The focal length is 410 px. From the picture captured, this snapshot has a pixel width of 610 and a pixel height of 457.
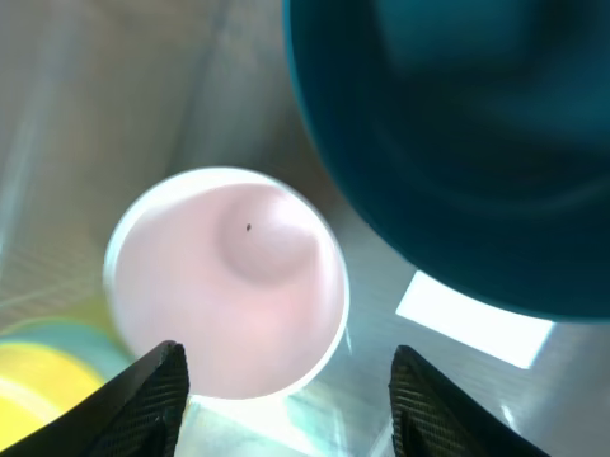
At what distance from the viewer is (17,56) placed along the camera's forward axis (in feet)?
0.688

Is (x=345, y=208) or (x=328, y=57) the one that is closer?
(x=328, y=57)

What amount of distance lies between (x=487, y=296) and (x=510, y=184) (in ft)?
0.245

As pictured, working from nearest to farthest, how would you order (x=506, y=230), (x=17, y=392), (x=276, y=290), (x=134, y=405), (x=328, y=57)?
1. (x=134, y=405)
2. (x=17, y=392)
3. (x=328, y=57)
4. (x=506, y=230)
5. (x=276, y=290)

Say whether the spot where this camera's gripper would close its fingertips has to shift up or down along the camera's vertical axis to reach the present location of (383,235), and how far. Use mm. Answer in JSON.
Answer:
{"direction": "up", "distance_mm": 33}

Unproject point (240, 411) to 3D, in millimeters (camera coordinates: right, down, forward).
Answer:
(-37, 107, 238)

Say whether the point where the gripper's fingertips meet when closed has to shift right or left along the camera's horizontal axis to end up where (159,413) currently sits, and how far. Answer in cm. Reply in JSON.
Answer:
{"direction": "left", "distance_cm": 2.6}

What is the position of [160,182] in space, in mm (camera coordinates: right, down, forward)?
(-77, -25, 216)

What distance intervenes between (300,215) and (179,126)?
0.078 meters

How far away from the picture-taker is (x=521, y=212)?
16.2 cm

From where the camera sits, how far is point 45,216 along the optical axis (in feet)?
0.741

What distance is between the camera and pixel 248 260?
0.209m

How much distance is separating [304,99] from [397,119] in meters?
0.070

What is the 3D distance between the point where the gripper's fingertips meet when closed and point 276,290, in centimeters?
11.1

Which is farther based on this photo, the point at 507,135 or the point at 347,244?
the point at 347,244

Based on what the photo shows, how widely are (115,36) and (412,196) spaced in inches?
6.65

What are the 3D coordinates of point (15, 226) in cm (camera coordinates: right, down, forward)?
(-16.8, -0.1, 22.9)

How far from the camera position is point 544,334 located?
21.2 cm

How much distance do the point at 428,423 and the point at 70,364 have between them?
99mm

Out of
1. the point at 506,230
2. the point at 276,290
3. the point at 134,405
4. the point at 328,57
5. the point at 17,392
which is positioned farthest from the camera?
the point at 276,290

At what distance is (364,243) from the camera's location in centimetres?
21.2

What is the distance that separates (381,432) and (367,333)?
60mm

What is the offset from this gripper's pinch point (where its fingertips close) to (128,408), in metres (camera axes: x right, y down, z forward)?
(-0.026, -0.003, -0.024)

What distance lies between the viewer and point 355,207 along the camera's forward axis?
11.0cm

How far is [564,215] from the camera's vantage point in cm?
15.9

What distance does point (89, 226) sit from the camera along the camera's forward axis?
0.737 feet

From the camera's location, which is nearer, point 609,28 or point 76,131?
point 609,28
